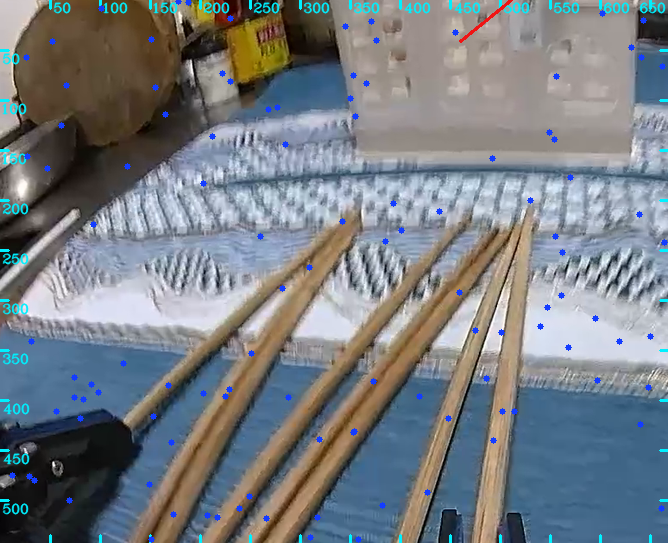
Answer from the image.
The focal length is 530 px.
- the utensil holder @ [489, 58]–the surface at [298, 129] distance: 238 millimeters
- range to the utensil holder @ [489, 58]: 296 millimeters
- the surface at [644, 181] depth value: 278 millimeters
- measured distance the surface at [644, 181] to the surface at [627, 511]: 222 millimeters
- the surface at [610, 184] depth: 280 millimeters
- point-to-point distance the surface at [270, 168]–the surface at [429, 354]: 258 millimeters
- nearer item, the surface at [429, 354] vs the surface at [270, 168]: The surface at [429, 354]
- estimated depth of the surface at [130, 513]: 182 millimeters
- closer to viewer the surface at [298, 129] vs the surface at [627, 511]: The surface at [627, 511]
